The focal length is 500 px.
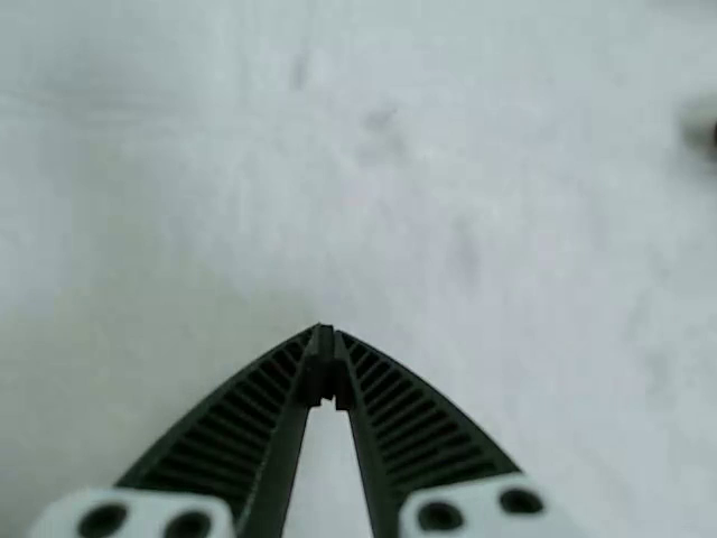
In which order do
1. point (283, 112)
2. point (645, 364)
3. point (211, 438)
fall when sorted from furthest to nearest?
point (283, 112)
point (645, 364)
point (211, 438)

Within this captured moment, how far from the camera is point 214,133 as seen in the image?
16.4 centimetres

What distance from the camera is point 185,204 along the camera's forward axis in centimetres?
16.1

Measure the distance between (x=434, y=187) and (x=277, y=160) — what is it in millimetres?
50

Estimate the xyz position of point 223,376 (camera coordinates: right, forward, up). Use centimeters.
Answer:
(-4.1, 15.2, -3.3)

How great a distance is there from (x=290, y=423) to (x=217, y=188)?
8.9 cm

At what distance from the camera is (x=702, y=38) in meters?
0.15

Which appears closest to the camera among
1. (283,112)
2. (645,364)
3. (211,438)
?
(211,438)

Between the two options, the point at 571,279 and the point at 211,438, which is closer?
the point at 211,438

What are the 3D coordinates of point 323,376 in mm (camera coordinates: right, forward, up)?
(-8, 117, -25)

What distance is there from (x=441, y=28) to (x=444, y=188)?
5.2cm

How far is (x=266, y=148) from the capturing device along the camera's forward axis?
6.35 inches

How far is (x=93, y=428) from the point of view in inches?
6.05

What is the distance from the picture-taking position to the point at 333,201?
156 mm

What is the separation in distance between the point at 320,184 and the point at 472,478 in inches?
3.99

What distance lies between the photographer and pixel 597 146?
0.493 ft

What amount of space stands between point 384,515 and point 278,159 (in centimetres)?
11.4

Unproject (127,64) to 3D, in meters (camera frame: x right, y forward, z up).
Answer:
(-0.078, 0.171, 0.068)

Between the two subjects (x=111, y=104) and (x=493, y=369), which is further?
(x=111, y=104)

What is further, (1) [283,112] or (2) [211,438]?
(1) [283,112]

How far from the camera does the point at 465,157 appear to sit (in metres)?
0.15

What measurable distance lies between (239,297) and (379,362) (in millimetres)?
59

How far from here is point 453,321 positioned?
0.483ft
